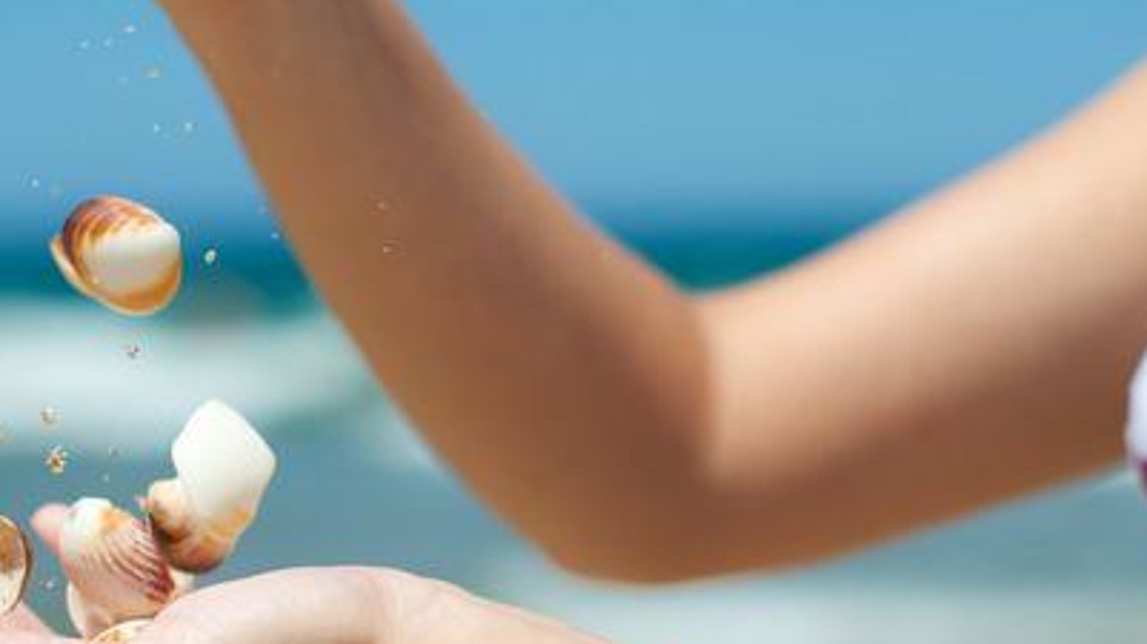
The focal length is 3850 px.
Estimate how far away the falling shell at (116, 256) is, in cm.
108.4
